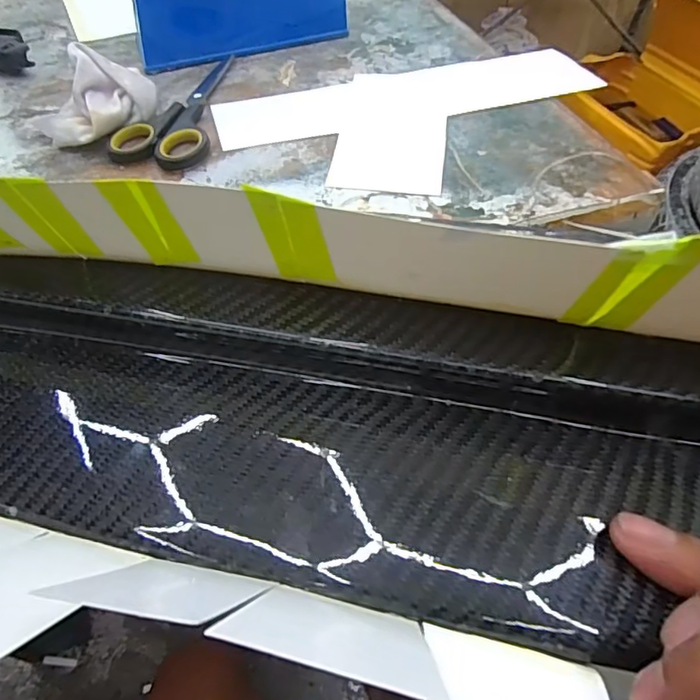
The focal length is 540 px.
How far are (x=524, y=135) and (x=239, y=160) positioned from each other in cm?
17.0

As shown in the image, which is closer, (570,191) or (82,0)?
(570,191)

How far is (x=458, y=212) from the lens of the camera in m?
0.279

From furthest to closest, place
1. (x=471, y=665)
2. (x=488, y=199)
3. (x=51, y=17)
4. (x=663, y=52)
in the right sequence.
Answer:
1. (x=663, y=52)
2. (x=51, y=17)
3. (x=488, y=199)
4. (x=471, y=665)

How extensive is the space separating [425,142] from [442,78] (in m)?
0.083

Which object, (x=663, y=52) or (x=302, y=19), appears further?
(x=663, y=52)

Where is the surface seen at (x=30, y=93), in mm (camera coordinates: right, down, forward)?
(-228, -184, 341)

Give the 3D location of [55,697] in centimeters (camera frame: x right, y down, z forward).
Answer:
(-41.9, 48.2, 76.8)

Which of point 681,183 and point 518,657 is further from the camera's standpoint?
point 681,183

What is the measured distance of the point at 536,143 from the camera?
318 millimetres

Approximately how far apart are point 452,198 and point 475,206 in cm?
1.2

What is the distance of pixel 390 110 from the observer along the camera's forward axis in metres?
0.334

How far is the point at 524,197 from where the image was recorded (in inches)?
11.26

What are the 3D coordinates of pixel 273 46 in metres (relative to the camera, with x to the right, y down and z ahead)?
(-0.060, -0.236, 0.388)

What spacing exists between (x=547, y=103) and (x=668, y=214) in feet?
2.889

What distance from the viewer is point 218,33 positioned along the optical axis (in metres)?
0.369

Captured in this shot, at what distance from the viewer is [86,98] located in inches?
11.45

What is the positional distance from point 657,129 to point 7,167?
1601 mm

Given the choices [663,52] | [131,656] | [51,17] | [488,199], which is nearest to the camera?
[488,199]

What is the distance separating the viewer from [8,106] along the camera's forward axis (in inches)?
12.91

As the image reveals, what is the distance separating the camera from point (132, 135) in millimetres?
301

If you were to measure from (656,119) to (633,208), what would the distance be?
1456 millimetres

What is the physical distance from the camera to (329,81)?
1.167 feet
